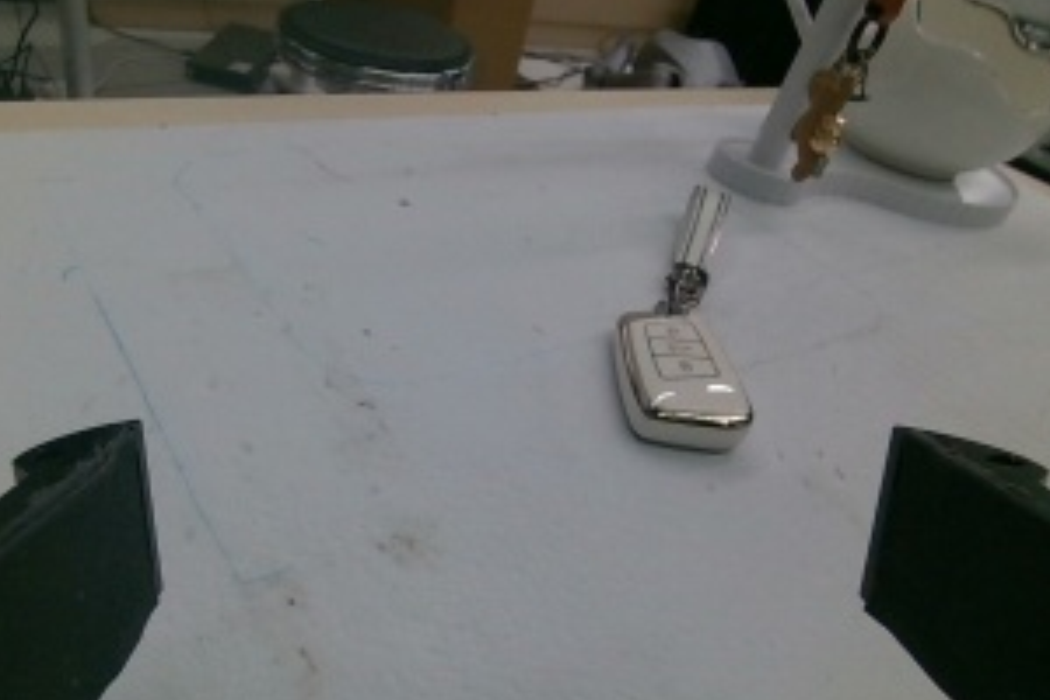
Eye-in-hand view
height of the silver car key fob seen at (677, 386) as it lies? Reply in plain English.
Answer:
I'd say 1.7 centimetres.
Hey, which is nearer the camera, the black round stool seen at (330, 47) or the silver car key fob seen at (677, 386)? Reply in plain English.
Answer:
the silver car key fob
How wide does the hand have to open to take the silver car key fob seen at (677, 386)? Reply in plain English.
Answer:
My estimate is 4.0 centimetres.
